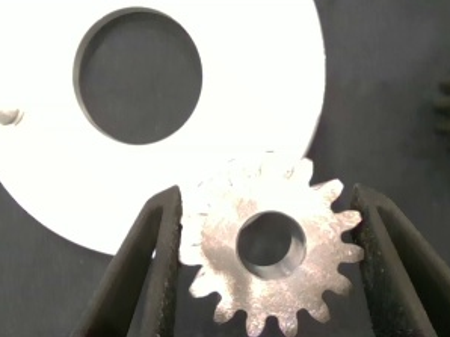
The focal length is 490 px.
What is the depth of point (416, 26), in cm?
17.8
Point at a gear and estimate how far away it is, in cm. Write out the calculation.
Location: (261, 194)
Endpoints: (271, 154), (271, 315)
Span in pixels = 315 - 154 = 161 px
Physical span ≈ 3.6 cm
Depth = focal length * physical span / span in pixels = 490 * 3.6 / 161 = 11.0 cm
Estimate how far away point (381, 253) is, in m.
0.10
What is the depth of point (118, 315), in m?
0.09
